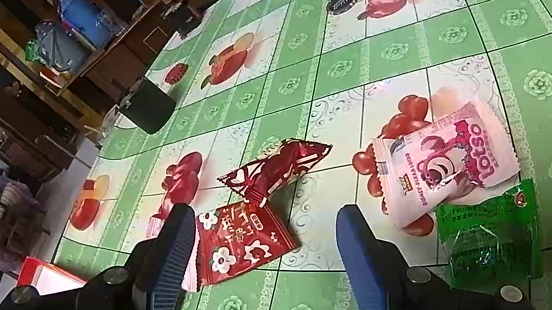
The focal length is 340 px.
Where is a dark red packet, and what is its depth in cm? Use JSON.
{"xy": [275, 166], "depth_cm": 21.0}
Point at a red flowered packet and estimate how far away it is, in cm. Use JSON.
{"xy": [243, 245], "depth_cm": 20.5}
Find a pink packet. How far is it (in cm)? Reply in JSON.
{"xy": [449, 163], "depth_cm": 14.1}
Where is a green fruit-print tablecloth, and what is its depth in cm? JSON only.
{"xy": [497, 12], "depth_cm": 19.6}
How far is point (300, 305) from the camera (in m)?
0.17
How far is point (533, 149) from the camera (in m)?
0.13
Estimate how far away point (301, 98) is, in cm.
28.1
